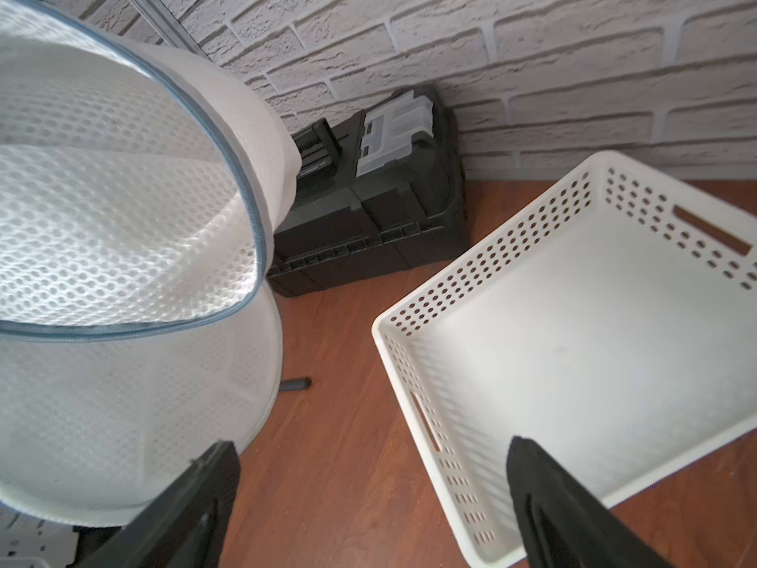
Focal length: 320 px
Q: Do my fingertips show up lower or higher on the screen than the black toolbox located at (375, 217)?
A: Lower.
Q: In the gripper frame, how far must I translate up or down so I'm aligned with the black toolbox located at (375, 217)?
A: Down 3.6 centimeters.
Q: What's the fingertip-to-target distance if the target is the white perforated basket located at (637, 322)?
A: 36.1 centimeters.
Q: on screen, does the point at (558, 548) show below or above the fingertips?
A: Below.
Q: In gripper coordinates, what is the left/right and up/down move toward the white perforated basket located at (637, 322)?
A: Right 27.2 centimeters / down 9.8 centimeters.
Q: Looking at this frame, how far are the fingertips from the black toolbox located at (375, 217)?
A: 36.0 centimeters.
